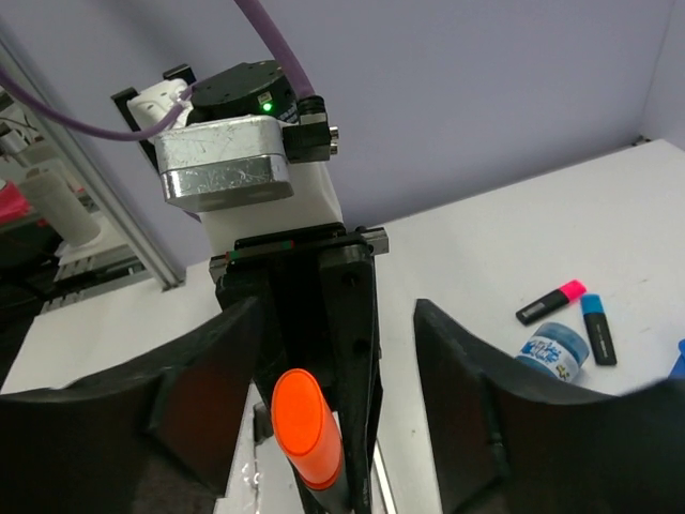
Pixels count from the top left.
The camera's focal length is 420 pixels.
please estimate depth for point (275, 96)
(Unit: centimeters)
about 21.8 cm
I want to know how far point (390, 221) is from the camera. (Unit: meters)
about 0.868 m
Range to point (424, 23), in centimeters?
about 64.4 cm
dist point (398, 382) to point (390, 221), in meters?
about 0.383 m
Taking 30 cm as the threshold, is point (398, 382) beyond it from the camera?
yes
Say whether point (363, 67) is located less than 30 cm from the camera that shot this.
no
